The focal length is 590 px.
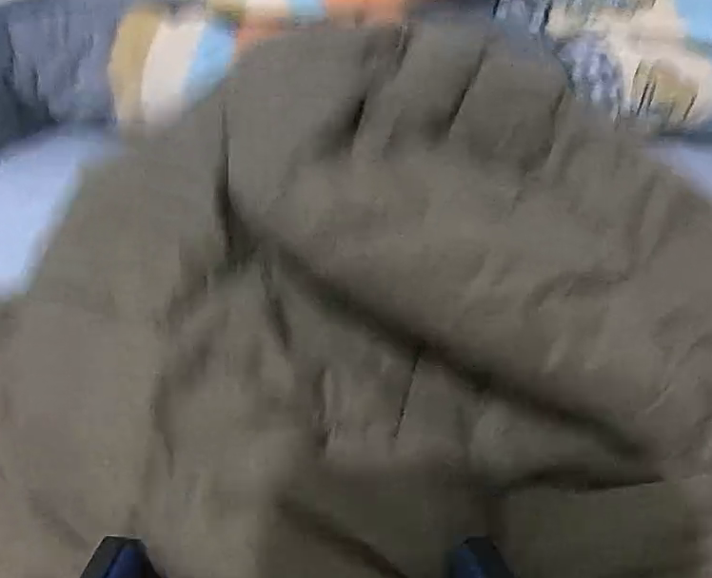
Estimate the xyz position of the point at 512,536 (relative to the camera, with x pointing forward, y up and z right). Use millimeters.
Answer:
(118, -53, 36)

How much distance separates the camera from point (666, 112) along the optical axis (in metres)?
0.497

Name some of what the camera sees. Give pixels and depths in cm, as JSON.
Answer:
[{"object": "olive padded jacket", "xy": [397, 330], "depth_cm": 13.5}]

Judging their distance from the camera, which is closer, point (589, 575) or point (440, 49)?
point (589, 575)

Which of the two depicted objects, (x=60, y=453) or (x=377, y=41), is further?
(x=377, y=41)

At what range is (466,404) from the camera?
131 millimetres

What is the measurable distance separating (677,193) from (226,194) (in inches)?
6.21

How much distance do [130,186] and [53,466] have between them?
0.305 feet

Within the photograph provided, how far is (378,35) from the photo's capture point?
0.594 ft

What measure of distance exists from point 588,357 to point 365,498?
0.064 metres

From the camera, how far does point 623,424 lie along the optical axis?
130 millimetres

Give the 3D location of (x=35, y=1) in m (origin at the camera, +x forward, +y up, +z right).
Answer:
(0.385, 0.248, -0.247)

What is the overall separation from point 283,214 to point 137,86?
33.5 cm

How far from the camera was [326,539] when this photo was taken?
0.333 feet

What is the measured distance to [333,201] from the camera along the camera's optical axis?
0.138 meters

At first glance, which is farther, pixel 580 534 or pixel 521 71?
pixel 521 71

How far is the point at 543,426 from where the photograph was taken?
0.129 m

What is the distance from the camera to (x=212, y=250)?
5.86 inches
